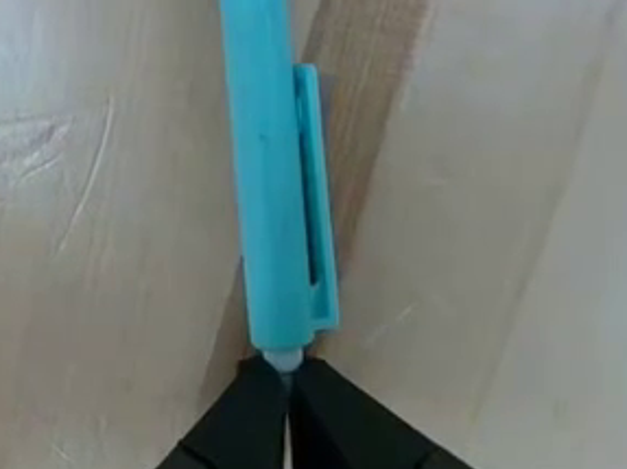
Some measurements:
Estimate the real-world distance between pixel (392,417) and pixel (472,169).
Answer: They're about 4.0 centimetres apart.
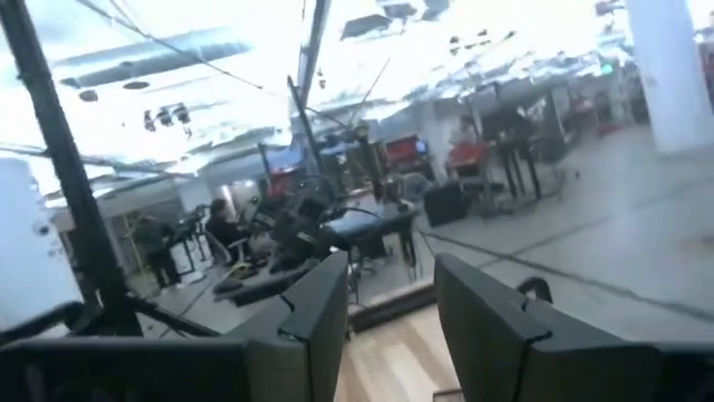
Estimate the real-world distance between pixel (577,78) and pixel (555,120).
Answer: They're about 53.9 centimetres apart.
